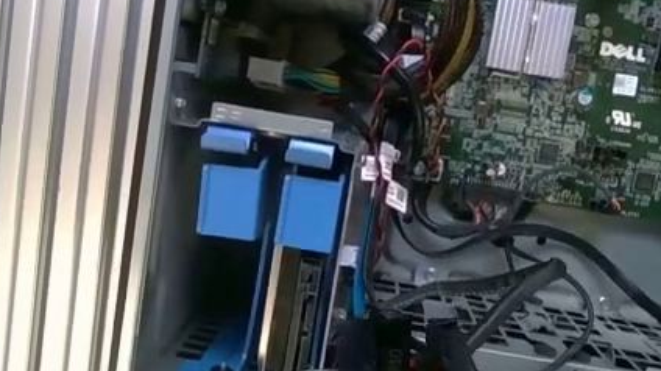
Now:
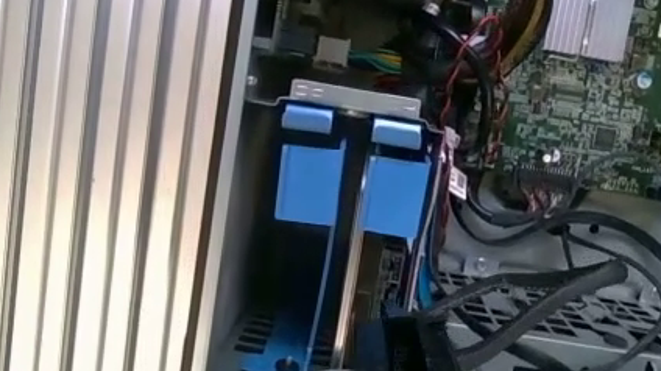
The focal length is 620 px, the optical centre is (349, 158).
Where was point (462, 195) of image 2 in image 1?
[402, 208]
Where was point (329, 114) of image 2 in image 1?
[247, 135]
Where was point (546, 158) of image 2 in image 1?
[490, 171]
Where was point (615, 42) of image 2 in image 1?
[555, 60]
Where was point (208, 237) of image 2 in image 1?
[131, 250]
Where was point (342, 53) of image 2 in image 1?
[277, 74]
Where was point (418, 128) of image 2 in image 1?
[331, 149]
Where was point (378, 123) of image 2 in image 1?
[293, 144]
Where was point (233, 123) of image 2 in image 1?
[152, 145]
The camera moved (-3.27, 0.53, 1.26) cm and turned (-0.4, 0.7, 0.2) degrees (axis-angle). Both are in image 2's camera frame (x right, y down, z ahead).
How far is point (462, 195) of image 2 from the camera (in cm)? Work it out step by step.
In image 1: (402, 208)
Lens distortion: small
Corrected for the turn = (402, 208) rotated by (0.4, -0.7, -0.2) degrees = (395, 203)
Parallax in x = 395 - 462 = -67 px
Pixels from centre = 395 - 349 = 46 px
Depth = (focal length * move right - pixels from centre * move ahead) / parallax = (620 * (-3.27) - 46 * 1.26) / (-67) = (-2027.4 - 57.96) / (-67) = -2085.36 / (-67) = 31.1 cm
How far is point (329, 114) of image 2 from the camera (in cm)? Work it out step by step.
In image 1: (247, 135)
Lens distortion: small
Corrected for the turn = (247, 135) rotated by (0.4, -0.7, -0.2) degrees = (239, 131)
Parallax in x = 239 - 329 = -90 px
Pixels from centre = 239 - 349 = -110 px
Depth = (focal length * move right - pixels from centre * move ahead) / parallax = (620 * (-3.27) - (-110) * 1.26) / (-90) = (-2027.4 - (-138.6)) / (-90) = -1888.8 / (-90) = 21.0 cm
